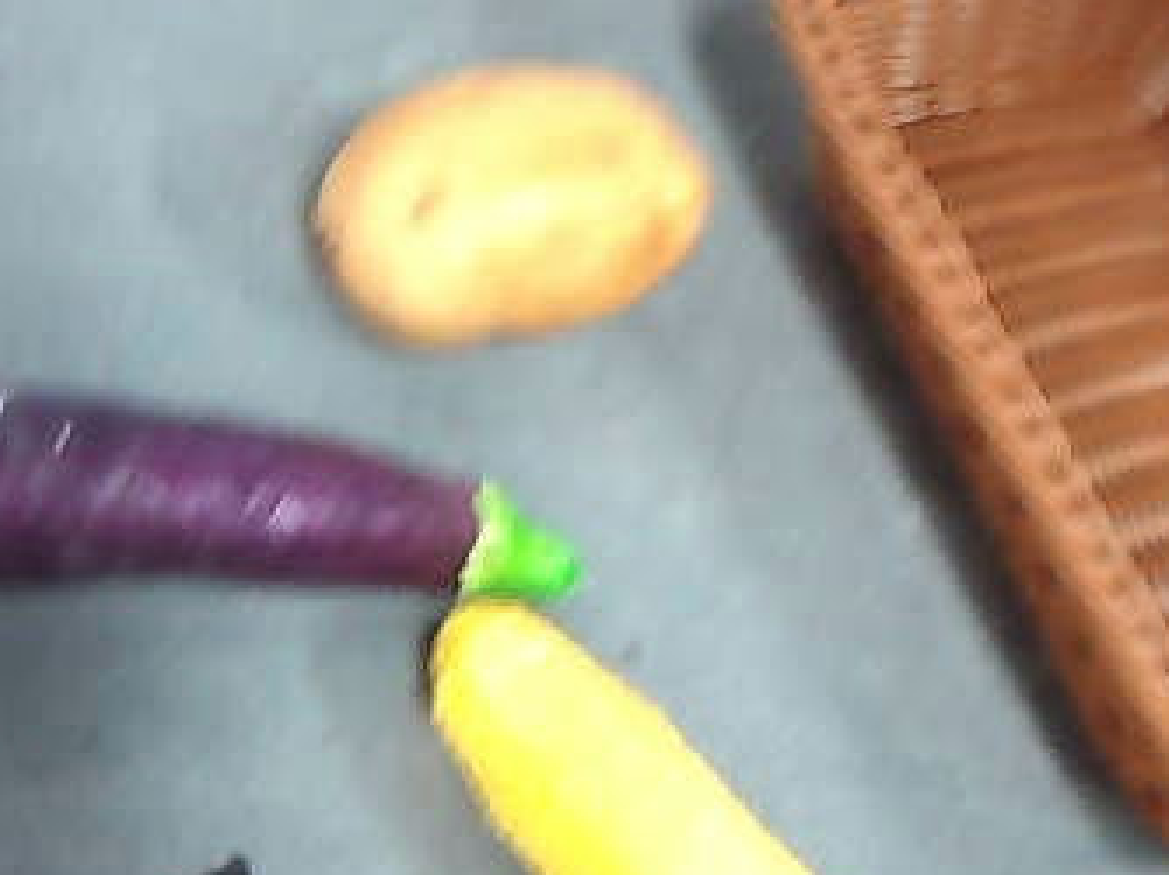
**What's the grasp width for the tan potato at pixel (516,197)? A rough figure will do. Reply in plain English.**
The true width of the tan potato at pixel (516,197) is 6 centimetres.

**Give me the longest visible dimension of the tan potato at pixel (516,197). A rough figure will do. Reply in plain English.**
Measured along its longest side, the tan potato at pixel (516,197) is about 10 centimetres.

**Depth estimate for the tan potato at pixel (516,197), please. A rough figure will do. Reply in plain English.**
The tan potato at pixel (516,197) has a depth from the camera of 36 centimetres.

